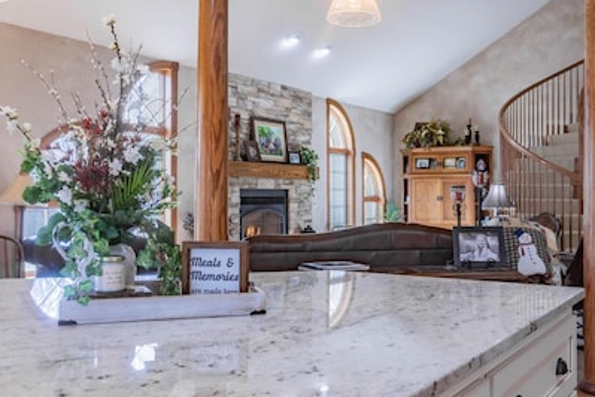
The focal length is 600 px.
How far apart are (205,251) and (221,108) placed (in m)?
2.06

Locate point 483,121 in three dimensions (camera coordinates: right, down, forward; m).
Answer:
(3.22, -1.33, 10.19)

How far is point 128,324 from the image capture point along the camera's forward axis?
1.41m

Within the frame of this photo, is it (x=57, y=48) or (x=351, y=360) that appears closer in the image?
(x=351, y=360)

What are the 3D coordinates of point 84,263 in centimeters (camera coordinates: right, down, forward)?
(-49, 15, 146)

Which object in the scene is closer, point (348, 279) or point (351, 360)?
point (351, 360)

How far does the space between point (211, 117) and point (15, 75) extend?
10.4ft

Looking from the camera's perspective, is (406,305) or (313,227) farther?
(313,227)

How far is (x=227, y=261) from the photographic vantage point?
4.95ft

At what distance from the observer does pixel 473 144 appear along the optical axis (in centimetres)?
1000

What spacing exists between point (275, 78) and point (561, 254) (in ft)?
14.4

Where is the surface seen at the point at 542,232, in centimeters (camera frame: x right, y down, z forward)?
(162, 22, 389)

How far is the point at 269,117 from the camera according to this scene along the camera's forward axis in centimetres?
820

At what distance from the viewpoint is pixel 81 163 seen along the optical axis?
1.43 m

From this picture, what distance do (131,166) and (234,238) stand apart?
19.8 ft

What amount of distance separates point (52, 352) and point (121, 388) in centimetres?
28

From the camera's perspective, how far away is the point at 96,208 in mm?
1468

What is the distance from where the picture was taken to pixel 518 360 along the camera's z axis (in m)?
1.37

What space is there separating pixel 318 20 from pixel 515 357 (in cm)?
652

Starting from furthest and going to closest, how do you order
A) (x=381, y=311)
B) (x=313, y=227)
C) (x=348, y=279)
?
1. (x=313, y=227)
2. (x=348, y=279)
3. (x=381, y=311)

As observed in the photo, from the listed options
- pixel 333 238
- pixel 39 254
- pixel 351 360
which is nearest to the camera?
pixel 351 360

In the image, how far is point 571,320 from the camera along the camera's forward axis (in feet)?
5.95

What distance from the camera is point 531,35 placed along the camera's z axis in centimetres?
980
